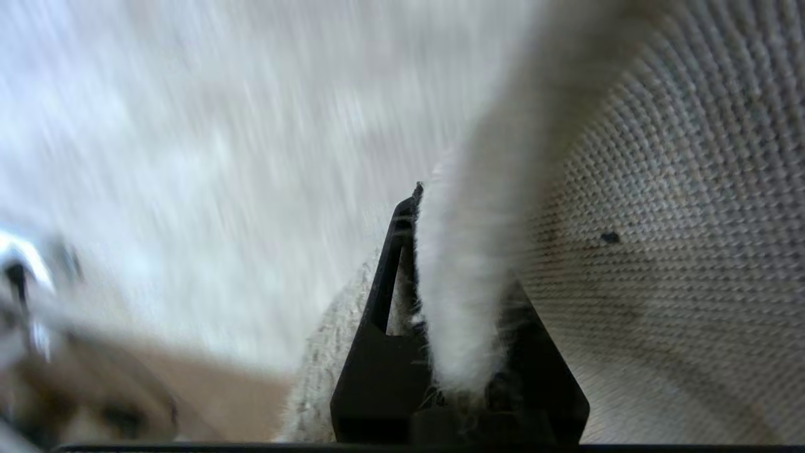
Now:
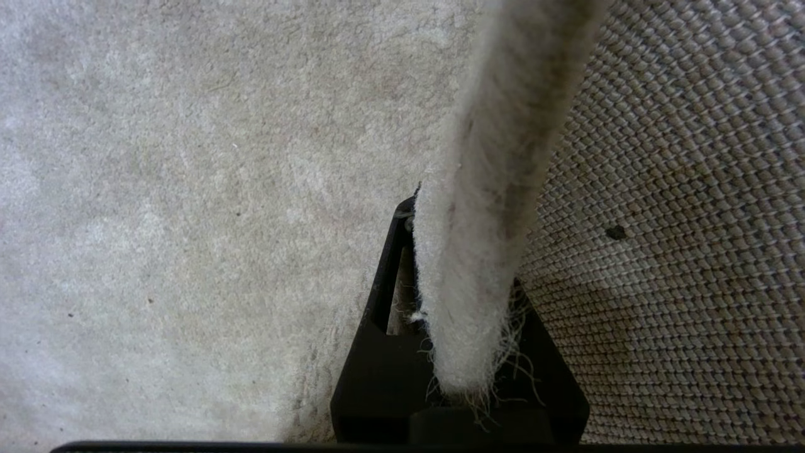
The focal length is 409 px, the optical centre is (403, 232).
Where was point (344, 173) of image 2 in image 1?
[383, 144]
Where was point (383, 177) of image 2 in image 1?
[413, 149]
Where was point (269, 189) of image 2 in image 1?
[324, 155]
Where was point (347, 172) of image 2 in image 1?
[385, 144]
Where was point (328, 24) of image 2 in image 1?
[372, 30]
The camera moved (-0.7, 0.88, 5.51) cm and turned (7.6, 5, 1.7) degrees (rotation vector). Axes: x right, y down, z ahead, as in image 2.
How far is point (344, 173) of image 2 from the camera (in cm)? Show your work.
Match in image 1: (383, 144)
Lens distortion: small
Without the rotation = (383, 144) rotated by (-7.6, -5, -1.7) degrees = (346, 200)
Shift in y = 200 - 173 = 27 px
Pixels from centre = 200 - 232 = -32 px
Depth = (focal length * move down - pixels from centre * move ahead) / shift = (409 * 0.88 - (-32) * 5.51) / 27 = (359.92 - (-176.32)) / 27 = 536.24 / 27 = 19.9 cm
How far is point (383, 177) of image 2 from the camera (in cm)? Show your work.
Match in image 1: (413, 149)
Lens distortion: small
Without the rotation = (413, 149) rotated by (-7.6, -5, -1.7) degrees = (376, 205)
Shift in y = 205 - 177 = 28 px
Pixels from centre = 205 - 232 = -27 px
Depth = (focal length * move down - pixels from centre * move ahead) / shift = (409 * 0.88 - (-27) * 5.51) / 28 = (359.92 - (-148.77)) / 28 = 508.69 / 28 = 18.2 cm
